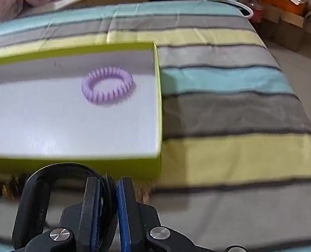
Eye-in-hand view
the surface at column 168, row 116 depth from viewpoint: 23.1cm
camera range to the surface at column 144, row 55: 27.0cm
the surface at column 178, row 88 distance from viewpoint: 25.7cm
